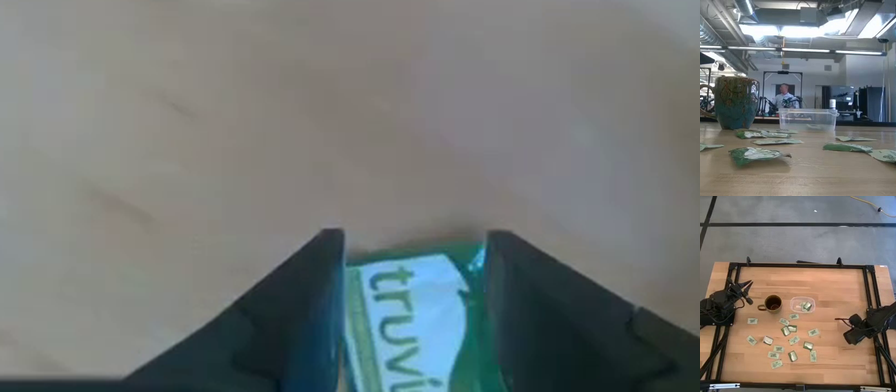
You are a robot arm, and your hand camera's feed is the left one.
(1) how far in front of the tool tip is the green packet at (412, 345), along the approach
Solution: 0.016 meters
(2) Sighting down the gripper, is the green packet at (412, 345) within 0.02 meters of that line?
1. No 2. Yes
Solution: 1
